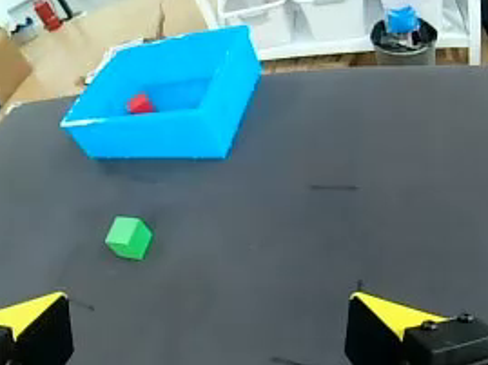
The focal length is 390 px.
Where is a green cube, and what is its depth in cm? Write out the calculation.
Pixel: (129, 233)
Opposite edges: (107, 232), (151, 243)
Span in pixels = √((151 − 107)² + (243 − 232)²) = 45 px
Physical span ≈ 4.5 cm
Distance from the camera = focal length × physical span ÷ span in pixels = 390 × 4.5 ÷ 45 = 39.0 cm
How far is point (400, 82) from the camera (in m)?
0.396
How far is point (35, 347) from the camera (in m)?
0.077
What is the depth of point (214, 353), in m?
0.274
